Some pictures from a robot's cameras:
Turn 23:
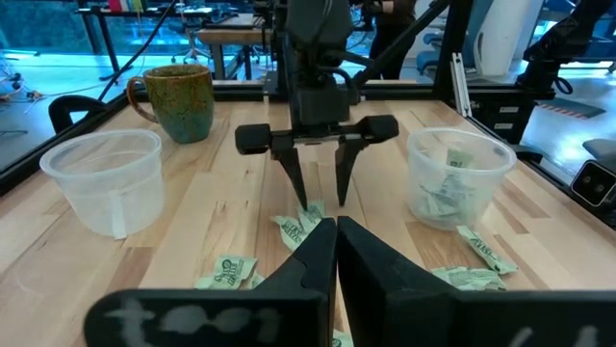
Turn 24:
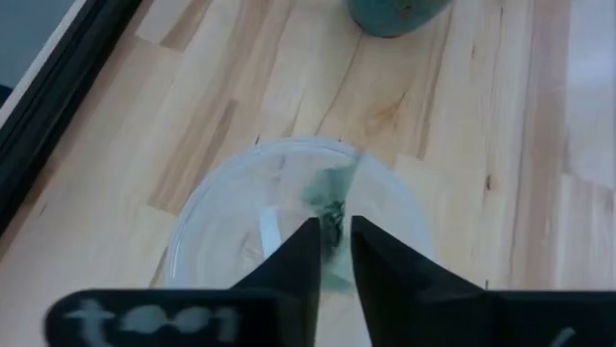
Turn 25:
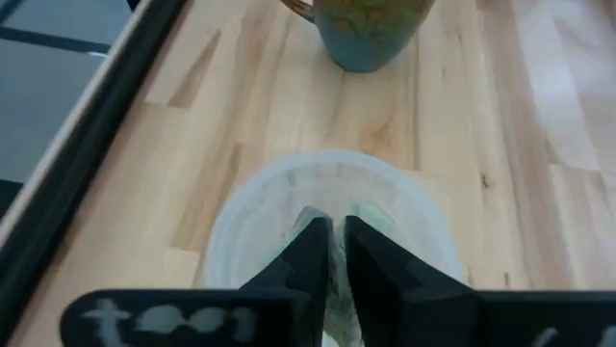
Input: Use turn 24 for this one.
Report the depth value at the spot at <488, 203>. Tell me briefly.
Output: 238 mm.
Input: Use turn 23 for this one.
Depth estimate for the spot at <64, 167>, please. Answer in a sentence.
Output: That's 312 mm.
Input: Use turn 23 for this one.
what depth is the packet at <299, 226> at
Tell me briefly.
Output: About 349 mm.
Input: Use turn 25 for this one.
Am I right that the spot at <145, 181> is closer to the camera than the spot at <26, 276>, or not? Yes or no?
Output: no
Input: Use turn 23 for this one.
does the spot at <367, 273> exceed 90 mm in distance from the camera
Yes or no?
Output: no
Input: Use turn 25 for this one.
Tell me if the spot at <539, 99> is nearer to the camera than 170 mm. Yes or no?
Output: no
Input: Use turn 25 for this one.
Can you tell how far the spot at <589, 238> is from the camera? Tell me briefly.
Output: Roughly 241 mm.
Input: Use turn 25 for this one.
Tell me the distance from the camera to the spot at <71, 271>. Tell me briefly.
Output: Somewhere near 206 mm.
